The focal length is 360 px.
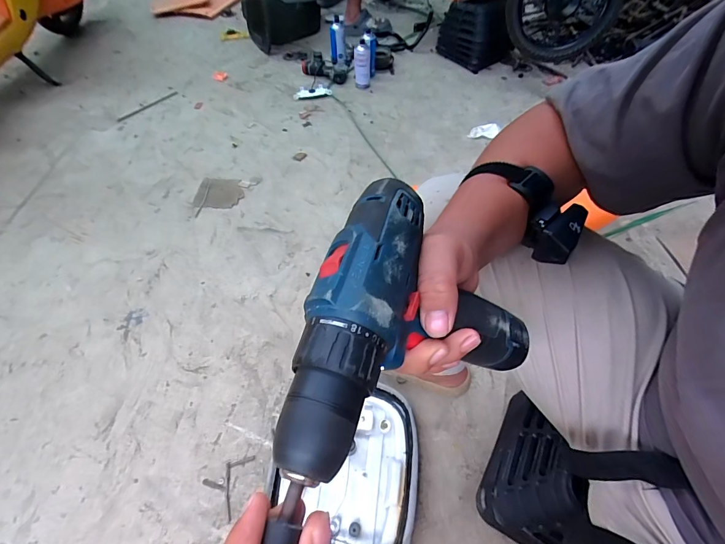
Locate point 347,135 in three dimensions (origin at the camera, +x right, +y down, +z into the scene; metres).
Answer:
(-0.053, -0.479, 1.263)

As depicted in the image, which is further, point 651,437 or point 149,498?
point 149,498

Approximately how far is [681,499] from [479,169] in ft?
1.097

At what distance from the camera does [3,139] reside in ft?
3.889

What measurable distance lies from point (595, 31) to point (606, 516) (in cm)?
156.8

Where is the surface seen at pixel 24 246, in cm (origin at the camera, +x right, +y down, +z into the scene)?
(-92.8, -7.0, 98.6)

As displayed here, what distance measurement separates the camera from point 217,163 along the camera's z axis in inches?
46.16

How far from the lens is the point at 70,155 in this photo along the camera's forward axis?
1.160 meters

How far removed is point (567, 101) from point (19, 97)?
5.960ft

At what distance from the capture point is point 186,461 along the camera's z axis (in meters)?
0.719

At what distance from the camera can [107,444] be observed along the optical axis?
731 millimetres

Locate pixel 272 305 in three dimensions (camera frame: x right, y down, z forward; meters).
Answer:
(-0.235, 0.087, 0.932)

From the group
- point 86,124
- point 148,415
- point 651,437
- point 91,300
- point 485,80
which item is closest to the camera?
point 651,437

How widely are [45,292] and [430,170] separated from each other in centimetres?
114.6

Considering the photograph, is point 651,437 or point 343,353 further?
point 651,437

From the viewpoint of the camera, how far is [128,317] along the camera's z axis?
2.930 ft

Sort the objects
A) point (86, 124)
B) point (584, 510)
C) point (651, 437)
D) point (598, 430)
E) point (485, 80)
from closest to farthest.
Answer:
point (651, 437), point (598, 430), point (584, 510), point (86, 124), point (485, 80)

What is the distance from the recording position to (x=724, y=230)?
24.1cm

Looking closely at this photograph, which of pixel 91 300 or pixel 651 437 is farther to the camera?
pixel 91 300

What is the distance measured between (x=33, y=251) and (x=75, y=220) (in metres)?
0.131

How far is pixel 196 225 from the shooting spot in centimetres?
106.4

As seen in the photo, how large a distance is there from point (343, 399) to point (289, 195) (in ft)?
3.392

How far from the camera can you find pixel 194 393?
0.794 m
